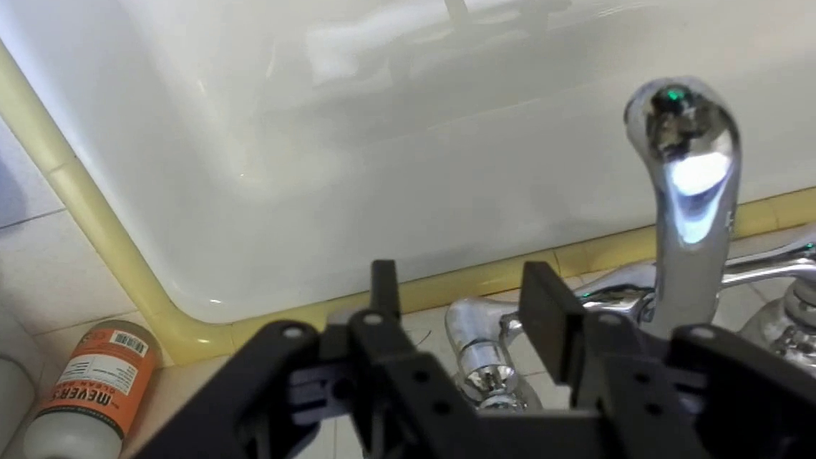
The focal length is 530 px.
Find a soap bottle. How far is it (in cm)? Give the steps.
Location: (79, 427)
Opposite edges: (50, 392), (127, 431)
Size in the image = √((127 - 50)² + (431 - 392)²) = 86 px
Physical size ≈ 6.5 cm
Distance = focal length · physical size / size in the image = 530 · 6.5 / 86 = 40.1 cm
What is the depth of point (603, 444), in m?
0.088
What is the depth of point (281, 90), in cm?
53.2
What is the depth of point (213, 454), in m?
0.084
